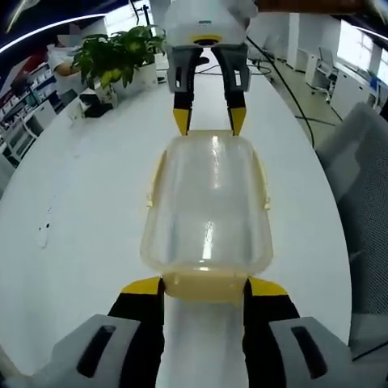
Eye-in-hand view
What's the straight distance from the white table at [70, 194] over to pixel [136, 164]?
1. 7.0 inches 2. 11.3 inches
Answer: 1.
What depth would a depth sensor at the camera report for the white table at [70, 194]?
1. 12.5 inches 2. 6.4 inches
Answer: 1.
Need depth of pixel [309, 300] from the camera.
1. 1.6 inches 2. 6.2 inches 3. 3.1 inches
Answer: 2.
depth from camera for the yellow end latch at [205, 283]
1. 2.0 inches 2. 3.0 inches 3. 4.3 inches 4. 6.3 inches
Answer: 3.
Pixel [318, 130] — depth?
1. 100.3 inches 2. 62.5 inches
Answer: 2.
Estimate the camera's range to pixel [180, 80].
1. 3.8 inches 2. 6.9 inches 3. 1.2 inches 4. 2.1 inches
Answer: 2.
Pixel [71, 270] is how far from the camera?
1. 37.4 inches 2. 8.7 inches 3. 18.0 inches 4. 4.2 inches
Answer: 2.
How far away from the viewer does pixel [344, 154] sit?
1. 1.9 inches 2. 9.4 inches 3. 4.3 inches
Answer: 2.
